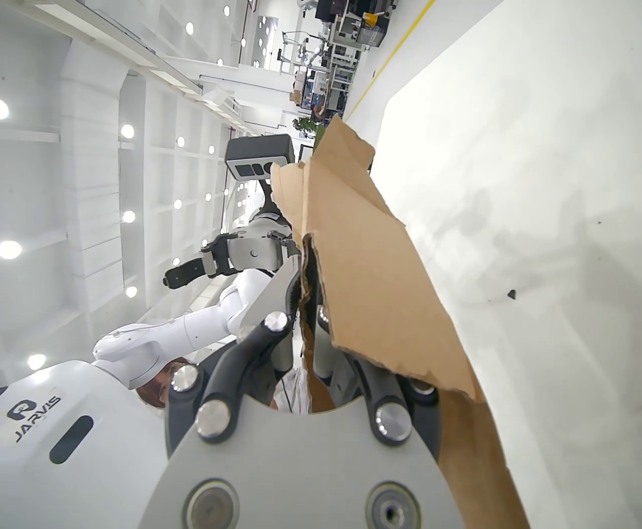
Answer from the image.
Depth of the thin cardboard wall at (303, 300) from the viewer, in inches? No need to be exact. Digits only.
4
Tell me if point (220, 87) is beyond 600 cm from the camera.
No.
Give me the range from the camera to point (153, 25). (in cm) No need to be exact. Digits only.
338
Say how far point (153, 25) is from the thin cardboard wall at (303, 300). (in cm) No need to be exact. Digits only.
548
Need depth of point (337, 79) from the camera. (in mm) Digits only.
3769
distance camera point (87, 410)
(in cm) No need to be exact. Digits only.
32
